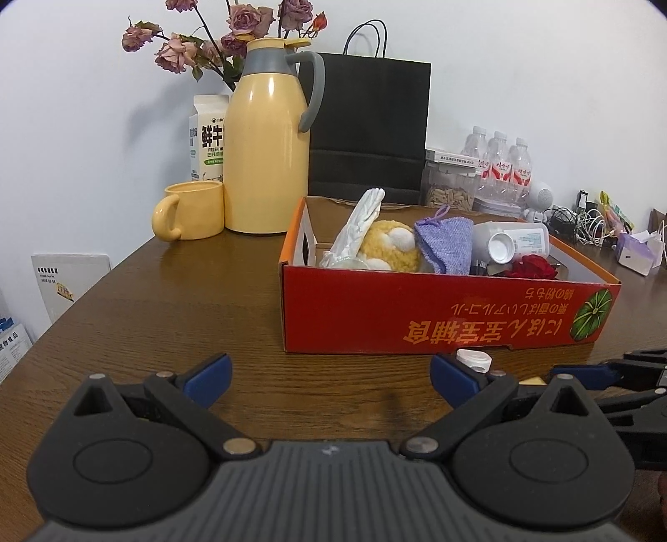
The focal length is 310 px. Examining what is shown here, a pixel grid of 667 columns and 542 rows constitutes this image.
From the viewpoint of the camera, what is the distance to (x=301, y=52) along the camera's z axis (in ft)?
1.188

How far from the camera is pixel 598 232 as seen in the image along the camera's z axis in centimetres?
63.0

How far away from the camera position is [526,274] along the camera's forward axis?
0.844ft

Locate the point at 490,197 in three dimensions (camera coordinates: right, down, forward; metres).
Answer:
(0.368, -0.189, 0.638)

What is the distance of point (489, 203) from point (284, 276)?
21.53 inches

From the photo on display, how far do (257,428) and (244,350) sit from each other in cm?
7.6

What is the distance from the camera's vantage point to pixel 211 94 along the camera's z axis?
0.579 metres

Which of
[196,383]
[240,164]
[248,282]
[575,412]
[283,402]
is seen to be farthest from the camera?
[240,164]

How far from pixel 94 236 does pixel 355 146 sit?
765 millimetres

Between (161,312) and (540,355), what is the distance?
1.141 feet

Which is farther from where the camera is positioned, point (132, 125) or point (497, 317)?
point (132, 125)

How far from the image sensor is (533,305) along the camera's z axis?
209 millimetres

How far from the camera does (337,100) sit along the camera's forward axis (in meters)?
0.516

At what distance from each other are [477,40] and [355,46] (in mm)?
303

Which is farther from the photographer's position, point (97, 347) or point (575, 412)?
point (97, 347)

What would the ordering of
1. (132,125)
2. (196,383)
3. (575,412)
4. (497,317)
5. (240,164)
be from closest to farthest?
(575,412), (196,383), (497,317), (240,164), (132,125)

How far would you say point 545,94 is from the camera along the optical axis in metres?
0.567

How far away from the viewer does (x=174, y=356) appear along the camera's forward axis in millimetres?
210

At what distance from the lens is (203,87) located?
1.878ft

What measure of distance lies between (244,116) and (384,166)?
28.4 cm

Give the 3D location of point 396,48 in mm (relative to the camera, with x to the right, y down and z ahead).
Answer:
(144, -512, 546)

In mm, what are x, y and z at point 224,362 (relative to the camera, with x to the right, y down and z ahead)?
(-49, 38, 132)

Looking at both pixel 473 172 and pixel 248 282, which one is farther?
pixel 473 172
